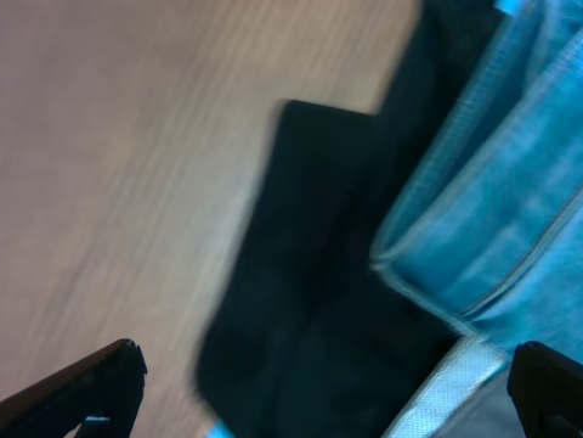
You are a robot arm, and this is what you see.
From where the picture was taken, the point at (146,392) is about 0.26 metres away.
The camera is separated from the point at (124,62) by 0.26 metres.
By my estimate, the point at (573,73) is 0.16 metres from the camera.
Straight-line distance, the point at (573,73) to the point at (9,144): 0.34 metres.
